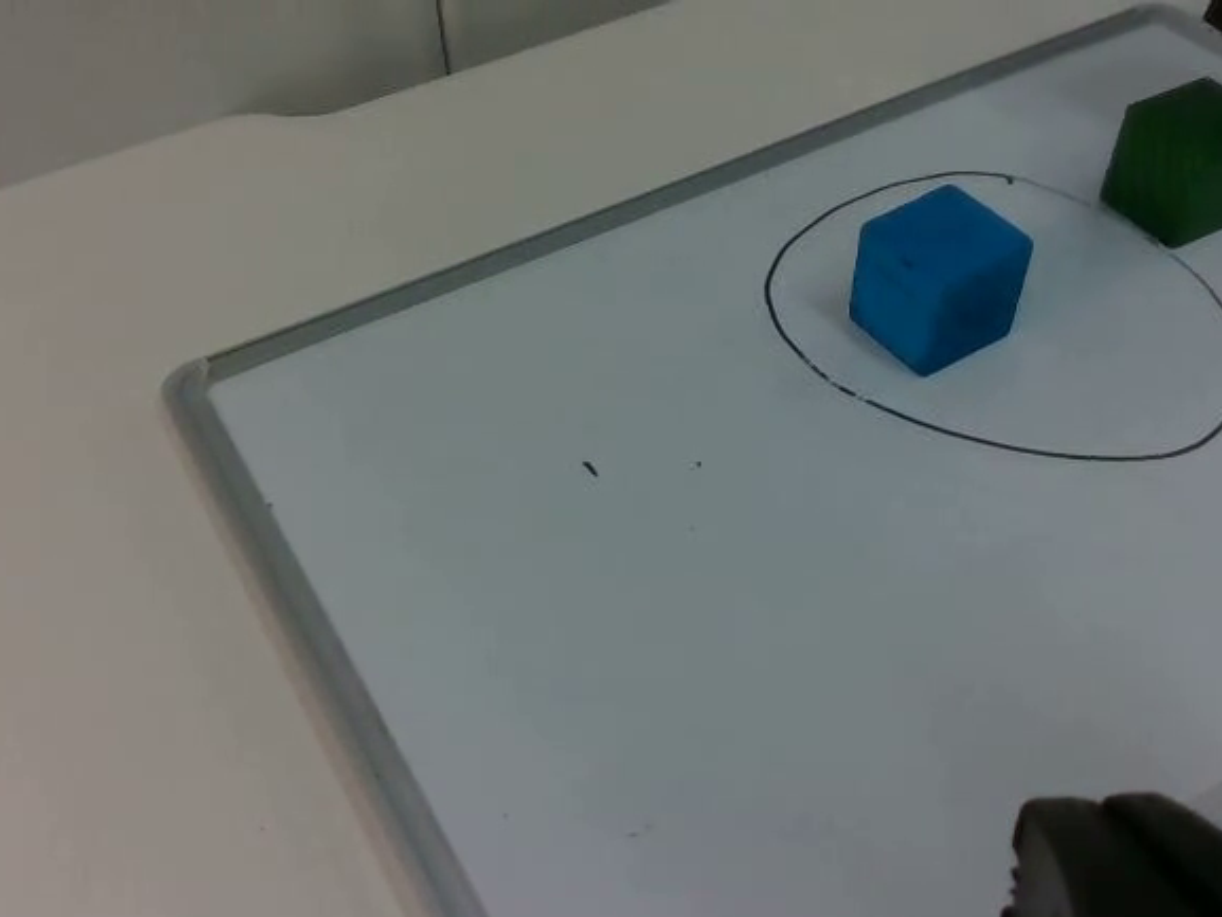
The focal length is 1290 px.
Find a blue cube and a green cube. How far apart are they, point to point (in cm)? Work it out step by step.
Blue cube: pixel (939, 278), depth ≈ 51.4 cm
Green cube: pixel (1182, 159), depth ≈ 58.1 cm
Difference across the image ≈ 14.1 cm
Depth difference = 58.1 - 51.4 = 6.7 cm
Distance = √(difference across the image² + depth difference²) = √(14.1² + 6.7²) = 15.6 cm
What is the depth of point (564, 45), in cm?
75.4
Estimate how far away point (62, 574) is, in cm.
50.5
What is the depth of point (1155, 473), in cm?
51.0
